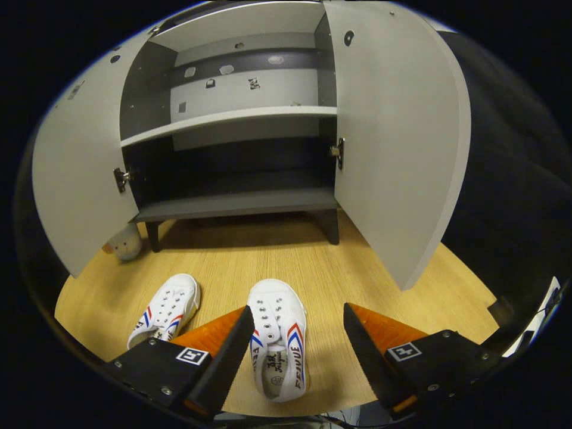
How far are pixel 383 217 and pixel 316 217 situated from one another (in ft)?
1.132

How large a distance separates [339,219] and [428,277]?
31.2 centimetres

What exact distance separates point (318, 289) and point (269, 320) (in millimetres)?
130

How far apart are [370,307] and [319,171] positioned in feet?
1.477

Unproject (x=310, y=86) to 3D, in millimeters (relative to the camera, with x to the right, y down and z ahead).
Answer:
(74, -477, 484)

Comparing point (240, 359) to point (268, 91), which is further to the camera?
point (268, 91)

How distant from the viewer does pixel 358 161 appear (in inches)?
10.30

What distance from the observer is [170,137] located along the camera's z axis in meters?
0.525

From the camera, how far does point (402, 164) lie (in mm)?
162

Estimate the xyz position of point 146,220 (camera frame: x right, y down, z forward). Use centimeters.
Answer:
(-32.7, 1.4, 35.7)

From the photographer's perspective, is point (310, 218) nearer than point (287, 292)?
No

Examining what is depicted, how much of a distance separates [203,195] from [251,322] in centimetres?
37.8

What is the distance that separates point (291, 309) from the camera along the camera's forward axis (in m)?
0.236

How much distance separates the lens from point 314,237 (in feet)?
1.547

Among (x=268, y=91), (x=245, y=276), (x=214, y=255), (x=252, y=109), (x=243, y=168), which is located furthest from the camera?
(x=243, y=168)

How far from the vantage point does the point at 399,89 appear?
0.422 feet

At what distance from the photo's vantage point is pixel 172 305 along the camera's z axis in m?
0.239

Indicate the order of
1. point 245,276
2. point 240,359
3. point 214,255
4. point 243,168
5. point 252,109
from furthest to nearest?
1. point 243,168
2. point 214,255
3. point 245,276
4. point 252,109
5. point 240,359

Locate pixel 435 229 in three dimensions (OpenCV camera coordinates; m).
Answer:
(0.125, 0.014, 0.123)

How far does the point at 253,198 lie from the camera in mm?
406

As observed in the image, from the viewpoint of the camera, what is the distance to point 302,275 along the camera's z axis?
35.8 centimetres

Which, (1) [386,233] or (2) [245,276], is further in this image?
(2) [245,276]

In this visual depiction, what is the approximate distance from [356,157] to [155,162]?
0.537 metres
